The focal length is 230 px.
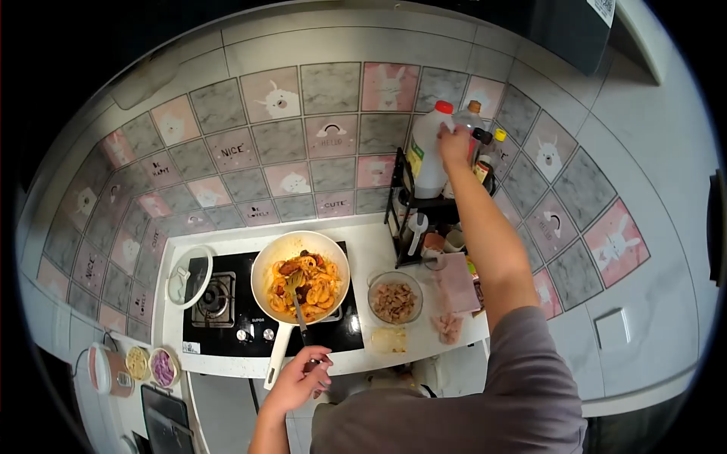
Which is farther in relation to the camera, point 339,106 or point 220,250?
point 220,250

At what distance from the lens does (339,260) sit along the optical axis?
759 millimetres

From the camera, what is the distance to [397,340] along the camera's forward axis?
716mm

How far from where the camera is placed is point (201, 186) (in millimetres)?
632

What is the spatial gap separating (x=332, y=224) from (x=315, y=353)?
60.6 centimetres

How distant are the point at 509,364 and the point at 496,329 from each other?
0.196 ft

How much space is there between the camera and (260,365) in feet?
2.019

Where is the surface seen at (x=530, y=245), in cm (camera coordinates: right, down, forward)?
(46.3, 5.2, 55.9)

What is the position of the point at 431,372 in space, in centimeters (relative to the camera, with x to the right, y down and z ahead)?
(32.7, 79.0, 105.9)

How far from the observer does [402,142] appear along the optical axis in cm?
66.6

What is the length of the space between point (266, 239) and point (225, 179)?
31.5 cm

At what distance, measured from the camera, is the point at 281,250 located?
0.743m

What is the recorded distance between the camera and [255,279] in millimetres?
647

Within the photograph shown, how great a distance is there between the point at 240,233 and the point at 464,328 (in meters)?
0.935

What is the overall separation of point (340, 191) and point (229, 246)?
20.82 inches

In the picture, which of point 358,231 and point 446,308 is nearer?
point 446,308

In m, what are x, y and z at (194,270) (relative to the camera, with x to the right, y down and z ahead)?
(-0.752, 0.183, 0.766)

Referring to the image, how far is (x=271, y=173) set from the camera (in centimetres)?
67.4

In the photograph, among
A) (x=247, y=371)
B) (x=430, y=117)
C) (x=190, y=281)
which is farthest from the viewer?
(x=190, y=281)

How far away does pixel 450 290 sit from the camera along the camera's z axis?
0.759 metres

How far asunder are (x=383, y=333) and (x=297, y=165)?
608mm

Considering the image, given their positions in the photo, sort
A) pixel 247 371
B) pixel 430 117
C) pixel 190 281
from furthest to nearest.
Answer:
pixel 190 281
pixel 247 371
pixel 430 117
